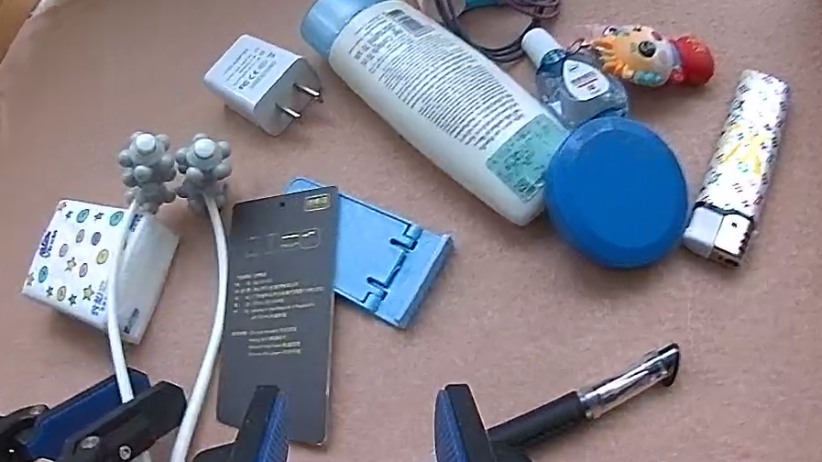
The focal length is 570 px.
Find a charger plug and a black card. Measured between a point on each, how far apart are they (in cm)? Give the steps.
Charger plug: at (262, 81), depth ≈ 24.1 cm
Black card: at (282, 237), depth ≈ 22.5 cm
Gap in the image plane ≈ 7.2 cm
Depth gap = 24.1 - 22.5 = 1.6 cm
Total distance = sqrt(gap in the image plane^2 + depth gap^2) = sqrt(7.2^2 + 1.6^2) = 7.4 cm
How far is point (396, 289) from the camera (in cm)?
20.2
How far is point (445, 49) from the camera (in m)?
0.208
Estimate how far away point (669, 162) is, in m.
0.165
